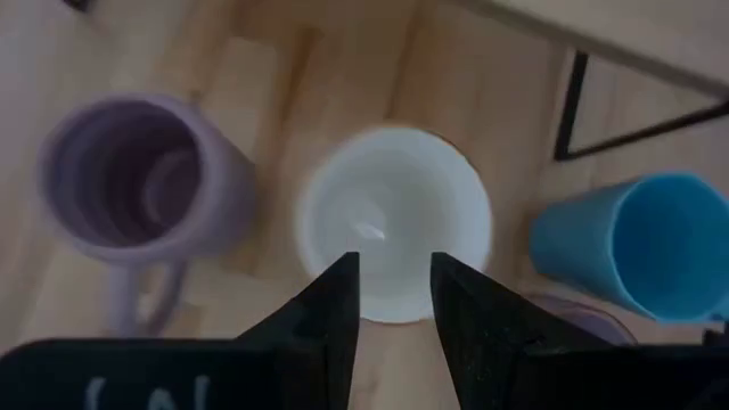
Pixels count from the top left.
For alignment with the lilac mug, would you move the gripper left or right? Reply in plain English.

The lilac mug? left.

how far is the lilac mug in front of gripper along the direction its pointing
Reply in plain English.

I'd say 5.9 inches.

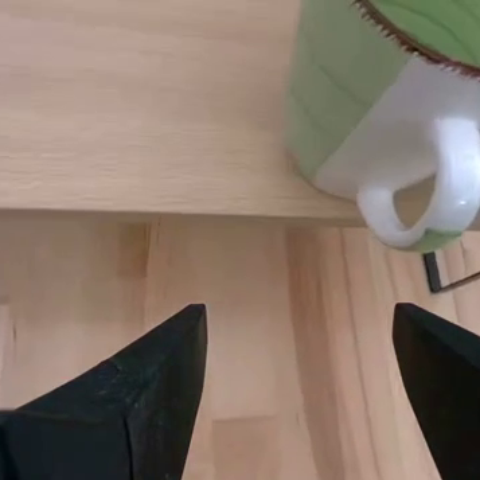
For alignment with the patterned mug @ 418,71, would you move the gripper left or right? Reply in plain English.

The patterned mug @ 418,71? right.

how far is the patterned mug @ 418,71 in front of gripper along the direction its pointing
Reply in plain English.

I'd say 1.3 inches.

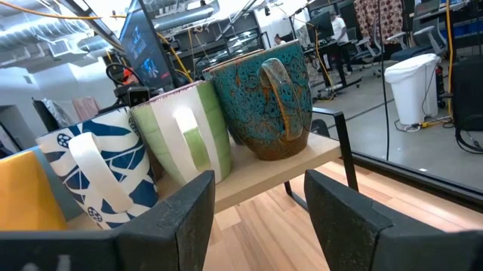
For alignment with the blue-patterned white mug @ 93,150, would you move the gripper left or right? Reply in plain English.

The blue-patterned white mug @ 93,150? left.

how far is the blue-patterned white mug @ 93,150 in front of gripper along the direction its pointing
Reply in plain English.

I'd say 3.1 inches.

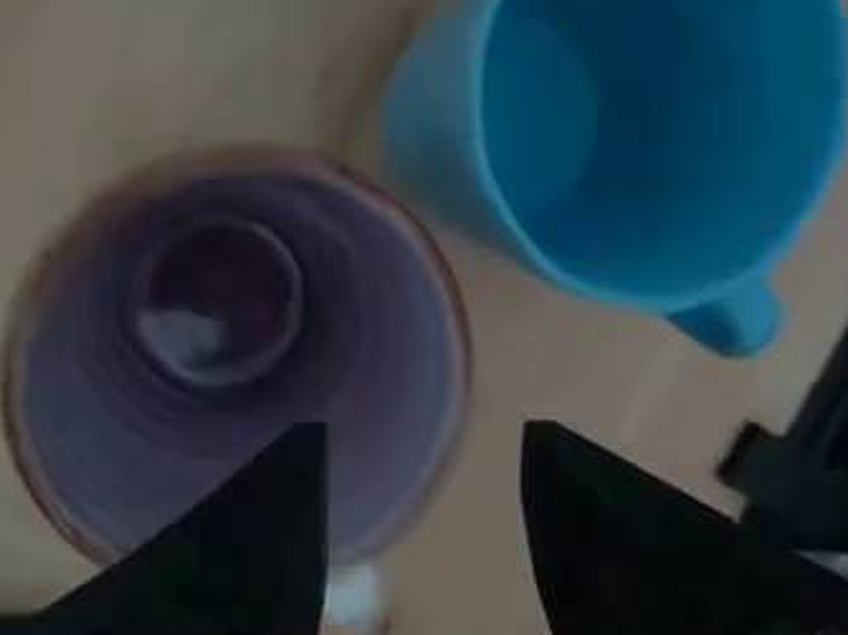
For alignment with the wooden board @ 115,8, would you move the gripper left or right? Reply in plain English.

The wooden board @ 115,8? left.

how far is the wooden board @ 115,8 in front of gripper along the direction its pointing
Reply in plain English.

I'd say 5.8 inches.

